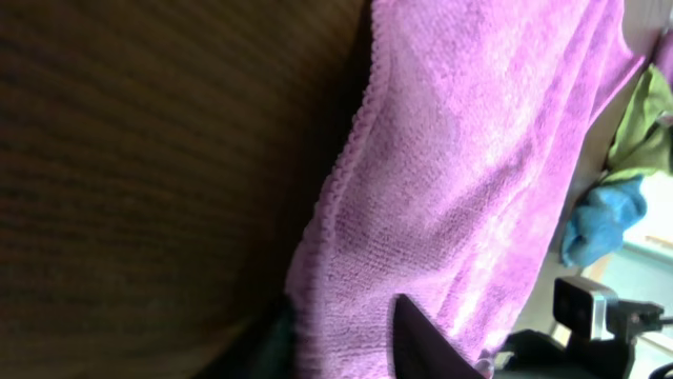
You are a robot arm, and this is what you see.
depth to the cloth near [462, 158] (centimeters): 14.3
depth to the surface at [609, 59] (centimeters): 25.9
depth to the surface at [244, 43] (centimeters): 6.9
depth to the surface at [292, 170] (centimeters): 8.9
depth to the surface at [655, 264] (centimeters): 208.7
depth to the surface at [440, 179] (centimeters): 13.2
